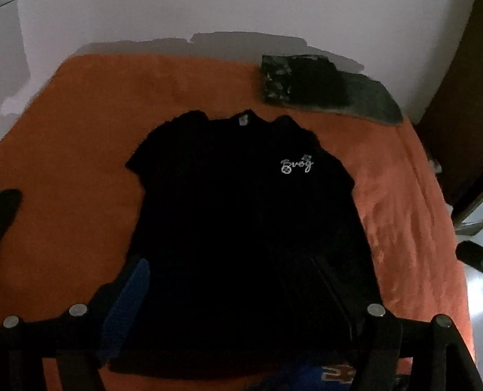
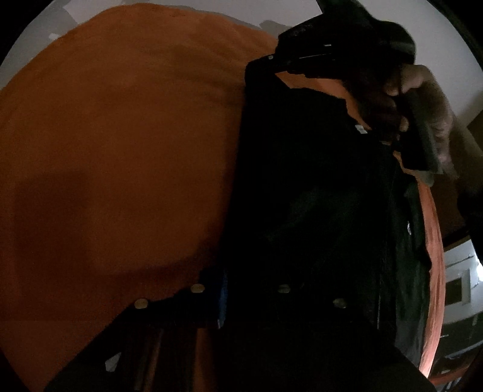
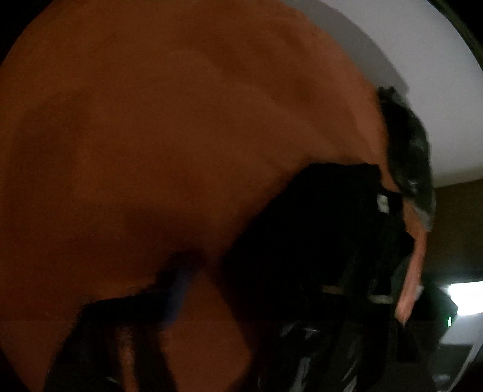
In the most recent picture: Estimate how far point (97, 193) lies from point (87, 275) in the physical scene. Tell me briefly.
The estimated distance from point (97, 193) to point (87, 275) is 65 mm.
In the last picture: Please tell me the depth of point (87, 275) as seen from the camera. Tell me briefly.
Along the camera's viewing axis, point (87, 275) is 99 mm out.
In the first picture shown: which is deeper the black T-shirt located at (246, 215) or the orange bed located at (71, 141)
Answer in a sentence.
Comparing how far the black T-shirt located at (246, 215) and the orange bed located at (71, 141) are from the camera, the farther is the orange bed.
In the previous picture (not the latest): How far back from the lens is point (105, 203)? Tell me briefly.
In camera coordinates, point (105, 203) has a depth of 110 mm.
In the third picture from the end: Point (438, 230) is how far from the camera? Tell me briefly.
Point (438, 230) lies at roughly 556 mm from the camera.
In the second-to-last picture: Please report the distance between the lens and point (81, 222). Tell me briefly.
The z-distance from the camera to point (81, 222) is 97 mm.
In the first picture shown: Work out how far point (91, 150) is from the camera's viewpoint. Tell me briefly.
The camera's distance to point (91, 150) comes out to 583 mm.
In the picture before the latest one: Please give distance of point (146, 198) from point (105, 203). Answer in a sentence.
Point (105, 203) lies at a distance from point (146, 198) of about 33 mm.
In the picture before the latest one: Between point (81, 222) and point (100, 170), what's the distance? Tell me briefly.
The estimated distance from point (100, 170) to point (81, 222) is 43 mm.
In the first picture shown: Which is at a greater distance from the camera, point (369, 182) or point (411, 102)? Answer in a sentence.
Looking at point (369, 182) and point (411, 102), the one further back is point (411, 102).
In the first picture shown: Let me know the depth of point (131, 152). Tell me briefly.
In camera coordinates, point (131, 152) has a depth of 593 mm.
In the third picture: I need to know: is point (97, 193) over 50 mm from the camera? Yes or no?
Yes
